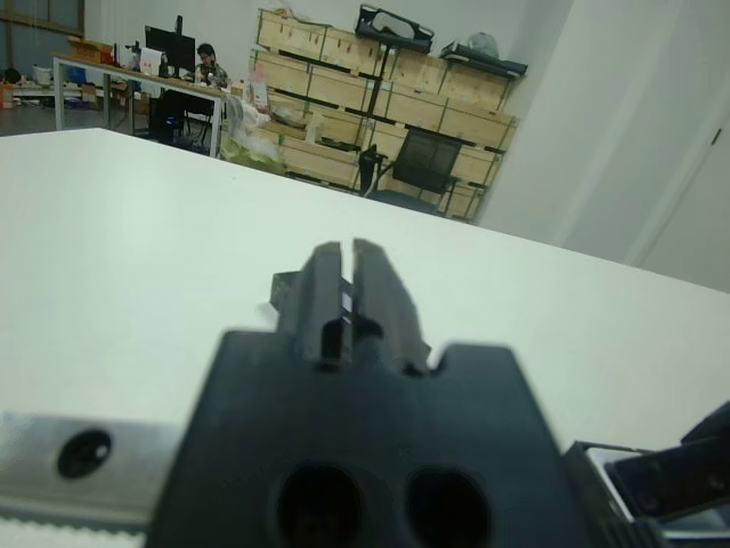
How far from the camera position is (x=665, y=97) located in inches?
86.45

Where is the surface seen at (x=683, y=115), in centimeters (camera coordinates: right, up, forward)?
(232.9, 109.4, 222.4)

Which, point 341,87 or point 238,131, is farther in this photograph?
point 341,87

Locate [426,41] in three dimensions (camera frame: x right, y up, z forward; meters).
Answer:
(0.610, 1.752, 2.517)

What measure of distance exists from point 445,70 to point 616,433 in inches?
123.40

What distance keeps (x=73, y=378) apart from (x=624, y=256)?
3.483 meters

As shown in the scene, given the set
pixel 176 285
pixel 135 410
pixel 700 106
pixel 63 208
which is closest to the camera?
pixel 135 410

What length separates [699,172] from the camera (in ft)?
7.633

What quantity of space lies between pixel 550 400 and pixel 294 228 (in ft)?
1.027

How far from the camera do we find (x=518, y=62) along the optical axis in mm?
2723

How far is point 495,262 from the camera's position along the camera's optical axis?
1.641ft

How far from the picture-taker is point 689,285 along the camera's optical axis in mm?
681

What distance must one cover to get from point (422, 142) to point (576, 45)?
1.125 metres

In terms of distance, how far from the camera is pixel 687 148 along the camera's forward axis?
2.306 metres

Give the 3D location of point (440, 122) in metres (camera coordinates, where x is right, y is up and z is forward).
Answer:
(0.769, 1.220, 2.694)

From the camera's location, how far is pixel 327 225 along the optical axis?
46.1cm

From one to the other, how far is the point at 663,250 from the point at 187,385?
343.6 centimetres

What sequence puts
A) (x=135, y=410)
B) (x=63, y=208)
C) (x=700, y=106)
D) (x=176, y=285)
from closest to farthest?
1. (x=135, y=410)
2. (x=176, y=285)
3. (x=63, y=208)
4. (x=700, y=106)

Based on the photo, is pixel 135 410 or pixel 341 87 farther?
pixel 341 87

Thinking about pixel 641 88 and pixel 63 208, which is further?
pixel 641 88

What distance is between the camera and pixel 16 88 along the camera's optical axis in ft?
11.057

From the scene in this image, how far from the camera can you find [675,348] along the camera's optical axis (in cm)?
37.2

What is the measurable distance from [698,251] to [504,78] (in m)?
1.894
